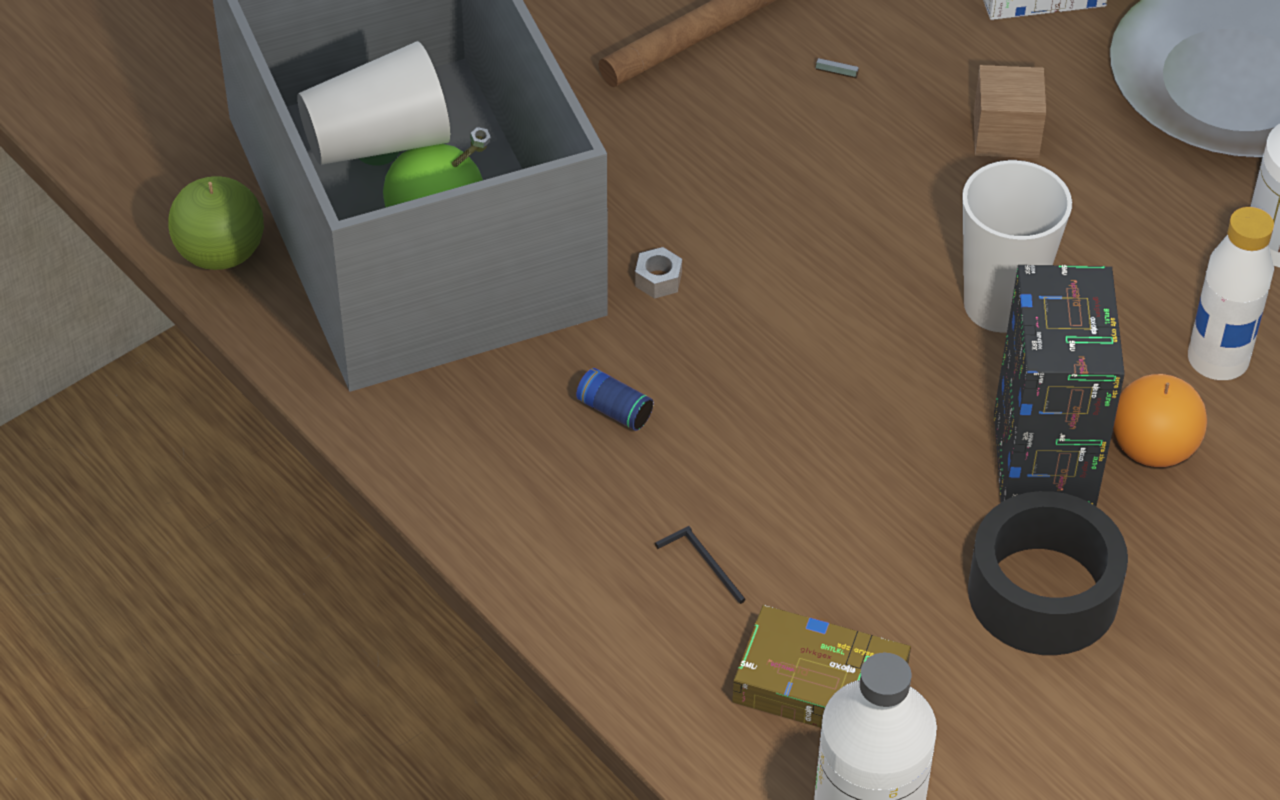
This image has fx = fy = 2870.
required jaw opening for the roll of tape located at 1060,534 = 0.10 m
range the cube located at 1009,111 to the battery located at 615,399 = 0.40 m
